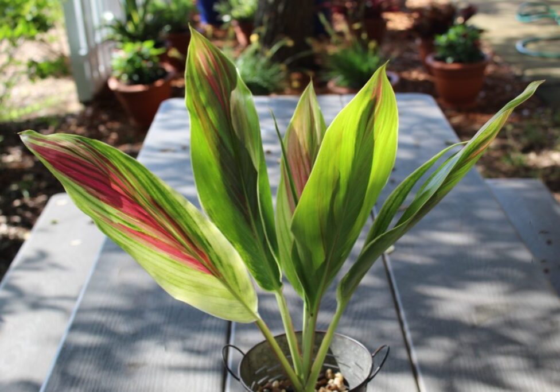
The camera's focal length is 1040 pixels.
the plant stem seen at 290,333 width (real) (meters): 0.010
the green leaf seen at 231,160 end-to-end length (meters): 0.294
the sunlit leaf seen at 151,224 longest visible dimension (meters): 0.315
